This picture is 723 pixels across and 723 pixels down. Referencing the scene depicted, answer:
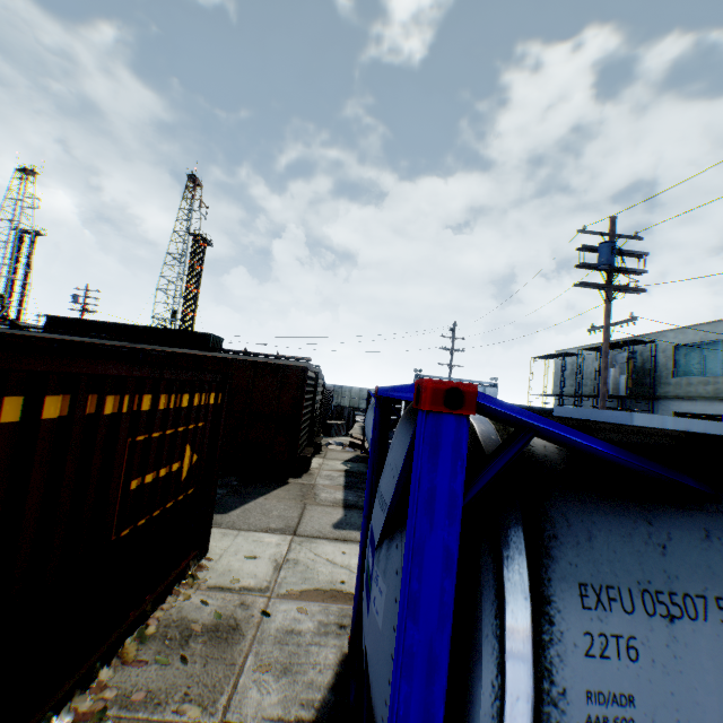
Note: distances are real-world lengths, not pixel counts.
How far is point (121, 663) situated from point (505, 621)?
407 centimetres

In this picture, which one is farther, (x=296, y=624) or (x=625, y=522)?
(x=296, y=624)

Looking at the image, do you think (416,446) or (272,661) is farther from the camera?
(272,661)

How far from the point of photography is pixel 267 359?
39.4 ft

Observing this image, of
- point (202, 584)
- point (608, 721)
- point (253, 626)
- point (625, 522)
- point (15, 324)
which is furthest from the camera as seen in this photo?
point (15, 324)

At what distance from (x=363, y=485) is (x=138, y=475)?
27.8 ft

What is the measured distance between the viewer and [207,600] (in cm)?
474

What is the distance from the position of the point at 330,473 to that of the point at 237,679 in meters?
8.92

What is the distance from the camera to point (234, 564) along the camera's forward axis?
5.73 metres

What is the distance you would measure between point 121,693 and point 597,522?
426cm

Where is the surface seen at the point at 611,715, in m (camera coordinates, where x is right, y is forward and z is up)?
(1.01, 1.46, -1.44)

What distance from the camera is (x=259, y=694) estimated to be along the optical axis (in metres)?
3.41

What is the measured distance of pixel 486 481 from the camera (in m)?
1.54

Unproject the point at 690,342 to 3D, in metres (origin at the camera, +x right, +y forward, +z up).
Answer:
(22.77, 25.00, 1.29)

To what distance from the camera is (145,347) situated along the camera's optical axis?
1142 centimetres

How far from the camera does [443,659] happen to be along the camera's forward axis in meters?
1.43

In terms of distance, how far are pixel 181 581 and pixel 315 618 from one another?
201cm

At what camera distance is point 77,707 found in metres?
3.05

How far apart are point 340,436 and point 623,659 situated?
21.3 metres

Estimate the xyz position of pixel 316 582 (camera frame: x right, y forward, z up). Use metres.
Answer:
(-0.68, 5.47, -3.34)

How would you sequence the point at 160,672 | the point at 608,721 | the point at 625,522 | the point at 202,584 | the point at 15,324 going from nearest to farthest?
the point at 608,721, the point at 625,522, the point at 160,672, the point at 202,584, the point at 15,324

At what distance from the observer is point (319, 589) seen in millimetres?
5297

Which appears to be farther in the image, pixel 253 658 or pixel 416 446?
pixel 253 658
